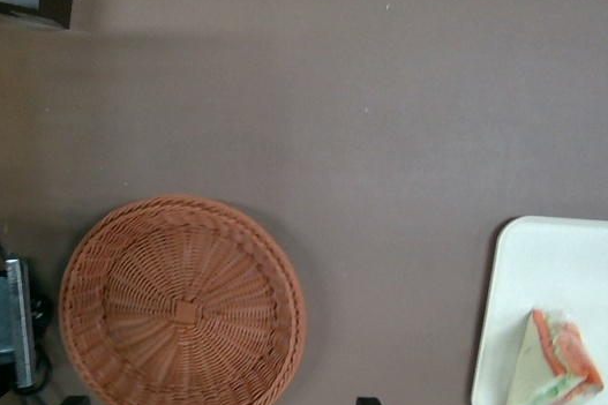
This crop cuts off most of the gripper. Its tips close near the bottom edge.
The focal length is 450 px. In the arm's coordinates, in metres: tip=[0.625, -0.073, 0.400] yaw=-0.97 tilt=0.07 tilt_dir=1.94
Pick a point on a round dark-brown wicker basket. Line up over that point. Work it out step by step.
Round dark-brown wicker basket: pixel (181, 315)
Where the gripper would land: (269, 260)
Gap right in the picture ≈ -0.112 m
Gap up in the picture ≈ -0.076 m
Picture right, in the arm's axes = (cos(yaw), sin(yaw)) = (cos(-0.97), sin(-0.97)) = (0.565, -0.825)
Picture up, in the arm's axes = (-sin(yaw), cos(yaw)) = (0.825, 0.565)
Move = gap right × picture right + gap up × picture up = -0.112 × (0.565, -0.825) + (-0.076) × (0.825, 0.565) = (-0.126, 0.049) m
New position = tip + move = (0.625, -0.073) + (-0.126, 0.049) = (0.499, -0.024) m
Distance to move = √((-0.126)² + 0.049²) = 0.135 m
Lined up to begin with (within 0.02 m)? 0.135 ≥ 0.02, so no
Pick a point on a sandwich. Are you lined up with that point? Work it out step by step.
Sandwich: pixel (554, 373)
Where the gripper would land: (269, 260)
Gap right in the picture ≈ 0.296 m
Gap up in the picture ≈ -0.116 m
Picture right, in the arm's axes = (cos(yaw), sin(yaw)) = (cos(-0.97), sin(-0.97)) = (0.565, -0.825)
Picture up, in the arm's axes = (-sin(yaw), cos(yaw)) = (0.825, 0.565)
Move = gap right × picture right + gap up × picture up = 0.296 × (0.565, -0.825) + (-0.116) × (0.825, 0.565) = (0.072, -0.310) m
New position = tip + move = (0.625, -0.073) + (0.072, -0.310) = (0.697, -0.383) m
Distance to move = √(0.072² + (-0.310)²) = 0.318 m
Lined up (within 0.02 m)? 0.318 ≥ 0.02, so no
